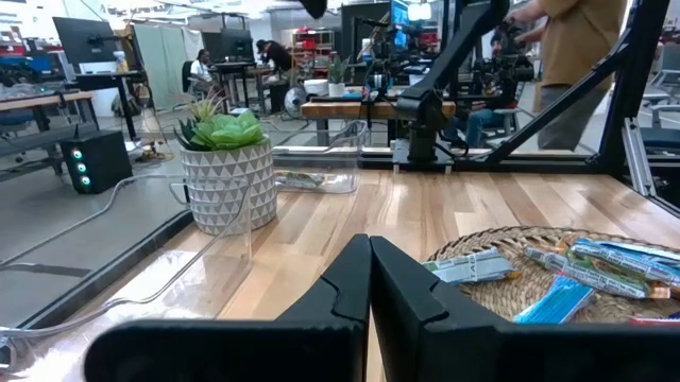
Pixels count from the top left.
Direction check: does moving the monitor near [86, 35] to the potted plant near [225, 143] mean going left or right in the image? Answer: right
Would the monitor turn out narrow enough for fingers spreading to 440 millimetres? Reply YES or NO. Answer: NO
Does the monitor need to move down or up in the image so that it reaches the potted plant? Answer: down
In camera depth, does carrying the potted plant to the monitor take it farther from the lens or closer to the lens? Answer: farther
